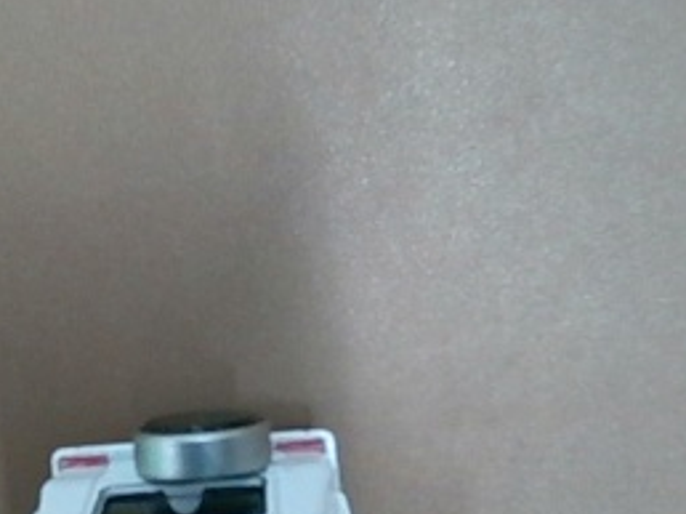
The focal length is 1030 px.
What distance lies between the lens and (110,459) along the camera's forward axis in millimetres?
170

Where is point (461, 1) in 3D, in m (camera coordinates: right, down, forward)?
(0.020, -0.044, 0.189)

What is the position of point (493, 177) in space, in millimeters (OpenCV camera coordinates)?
(26, -14, 190)

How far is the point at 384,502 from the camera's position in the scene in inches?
7.47

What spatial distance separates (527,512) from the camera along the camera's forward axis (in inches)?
7.55

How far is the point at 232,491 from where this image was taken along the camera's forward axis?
15.6cm

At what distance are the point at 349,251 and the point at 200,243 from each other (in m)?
0.03

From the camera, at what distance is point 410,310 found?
18.9 cm

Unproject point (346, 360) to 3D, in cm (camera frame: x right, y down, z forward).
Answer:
(0.0, 1.9, 18.9)

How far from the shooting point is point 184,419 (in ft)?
0.54

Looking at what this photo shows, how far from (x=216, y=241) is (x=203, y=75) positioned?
0.096 feet

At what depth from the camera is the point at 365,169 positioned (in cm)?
18.8

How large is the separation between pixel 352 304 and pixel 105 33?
0.215 ft

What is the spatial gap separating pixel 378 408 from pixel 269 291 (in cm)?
2.9

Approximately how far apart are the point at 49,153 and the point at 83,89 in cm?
1.3

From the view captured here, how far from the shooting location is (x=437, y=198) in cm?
18.9

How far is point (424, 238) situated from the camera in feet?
0.62

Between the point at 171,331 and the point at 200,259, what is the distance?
0.01 m
